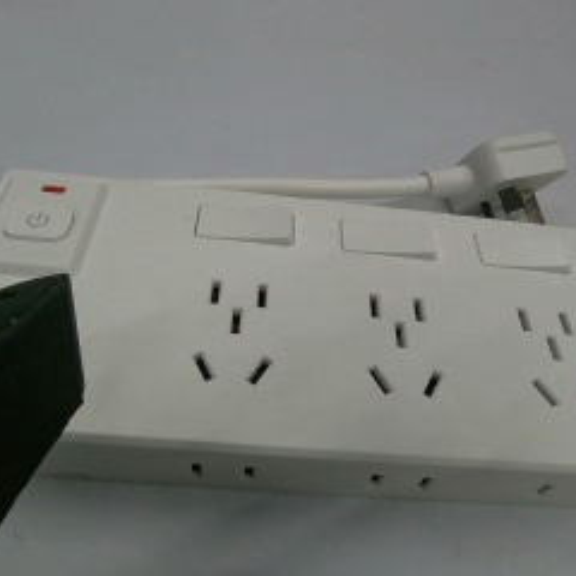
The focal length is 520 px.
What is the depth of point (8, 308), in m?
0.076
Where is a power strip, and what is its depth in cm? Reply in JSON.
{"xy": [334, 344], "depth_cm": 13.9}
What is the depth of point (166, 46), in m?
0.269
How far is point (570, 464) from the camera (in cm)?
12.8
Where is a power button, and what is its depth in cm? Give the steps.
Pixel: (42, 222)
Endpoints: (9, 219), (71, 225)
Apparent span = √((71 - 9)² + (225 - 219)²) = 62 px
Physical span ≈ 1.7 cm
Depth = focal length · physical span / apparent span = 520 · 1.7 / 62 = 14.3 cm
